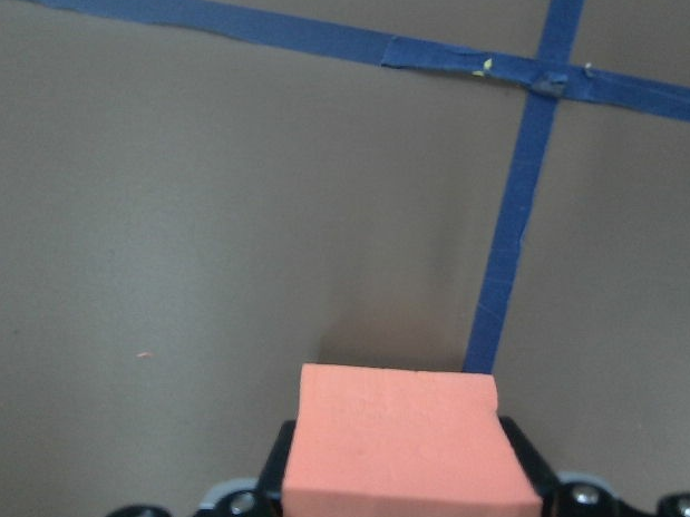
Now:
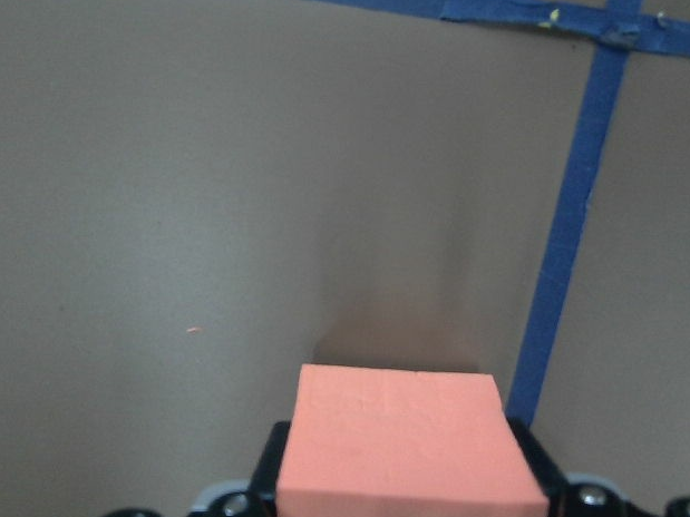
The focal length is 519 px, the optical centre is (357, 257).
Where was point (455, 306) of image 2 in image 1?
[397, 336]
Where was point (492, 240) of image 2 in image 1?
[431, 273]
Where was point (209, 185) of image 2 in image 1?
[160, 216]
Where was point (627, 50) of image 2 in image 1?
[556, 98]
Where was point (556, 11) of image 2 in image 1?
[490, 60]
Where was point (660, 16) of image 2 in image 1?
[588, 66]
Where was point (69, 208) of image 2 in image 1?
[26, 235]
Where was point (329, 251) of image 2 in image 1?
[276, 281]
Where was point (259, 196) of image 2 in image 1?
[208, 227]
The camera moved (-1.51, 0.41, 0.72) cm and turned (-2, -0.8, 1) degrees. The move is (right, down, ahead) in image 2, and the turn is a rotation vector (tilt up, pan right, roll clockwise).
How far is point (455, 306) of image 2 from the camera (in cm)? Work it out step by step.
Match in image 1: (397, 336)
Lens distortion: small
Corrected for the turn = (397, 336) rotated by (2, 0.8, -1) degrees = (405, 317)
Shift in x = 405 - 455 = -50 px
Pixels from centre = 405 - 357 = 48 px
Depth = (focal length * move right - pixels from centre * move ahead) / shift = (519 * (-1.51) - 48 * 0.72) / (-50) = (-783.69 - 34.56) / (-50) = -818.25 / (-50) = 16.4 cm
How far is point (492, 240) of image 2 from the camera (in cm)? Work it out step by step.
Match in image 1: (431, 273)
Lens distortion: small
Corrected for the turn = (431, 273) rotated by (2, 0.8, -1) degrees = (438, 254)
Shift in x = 438 - 492 = -54 px
Pixels from centre = 438 - 357 = 81 px
Depth = (focal length * move right - pixels from centre * move ahead) / shift = (519 * (-1.51) - 81 * 0.72) / (-54) = (-783.69 - 58.32) / (-54) = -842.01 / (-54) = 15.6 cm
